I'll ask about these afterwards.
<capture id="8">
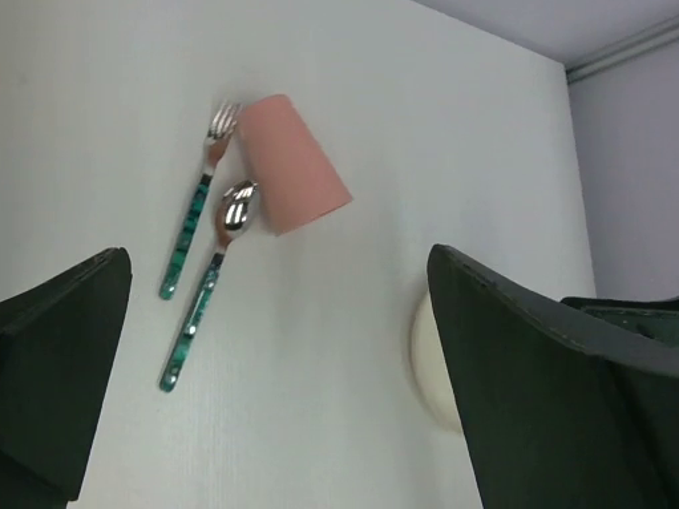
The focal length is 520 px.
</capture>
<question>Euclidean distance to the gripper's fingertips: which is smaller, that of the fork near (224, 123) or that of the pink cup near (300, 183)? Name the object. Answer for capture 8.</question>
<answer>pink cup</answer>
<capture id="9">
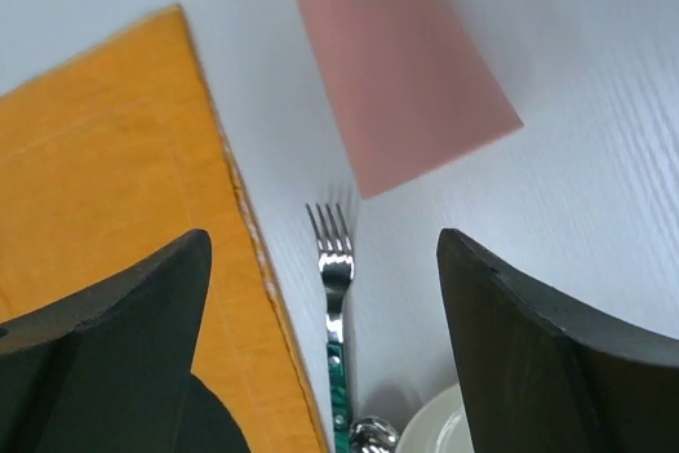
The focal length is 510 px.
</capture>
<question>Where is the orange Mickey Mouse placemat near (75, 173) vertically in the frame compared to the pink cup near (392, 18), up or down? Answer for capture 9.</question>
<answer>down</answer>
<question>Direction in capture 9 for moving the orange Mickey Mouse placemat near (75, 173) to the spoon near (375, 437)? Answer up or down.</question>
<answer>down</answer>
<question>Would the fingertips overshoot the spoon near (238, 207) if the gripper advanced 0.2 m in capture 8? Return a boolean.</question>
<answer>False</answer>
